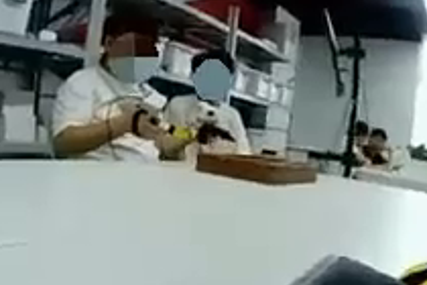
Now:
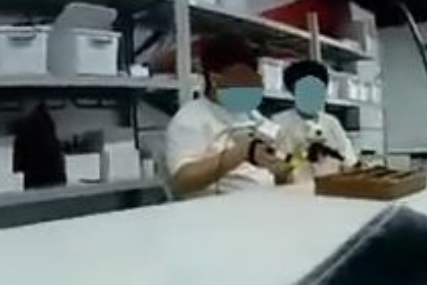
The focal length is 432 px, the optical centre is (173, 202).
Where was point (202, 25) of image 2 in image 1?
[120, 1]
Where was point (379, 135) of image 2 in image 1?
[282, 136]
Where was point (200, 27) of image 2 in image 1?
[118, 2]
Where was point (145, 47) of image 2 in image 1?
[60, 16]
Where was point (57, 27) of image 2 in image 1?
out of view
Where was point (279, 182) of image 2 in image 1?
[166, 157]
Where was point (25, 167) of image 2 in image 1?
out of view
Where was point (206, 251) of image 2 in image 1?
[57, 197]
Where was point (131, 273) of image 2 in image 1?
out of view
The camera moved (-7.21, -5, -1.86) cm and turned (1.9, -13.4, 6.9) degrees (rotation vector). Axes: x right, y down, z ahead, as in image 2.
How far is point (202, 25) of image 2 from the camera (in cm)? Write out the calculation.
In image 1: (120, 1)
Lens distortion: too large to triangulate
Depth by eye ≈ 304.3 cm
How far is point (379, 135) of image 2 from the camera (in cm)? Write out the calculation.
In image 1: (282, 136)
Lens distortion: too large to triangulate
Depth by eye ≈ 468.0 cm
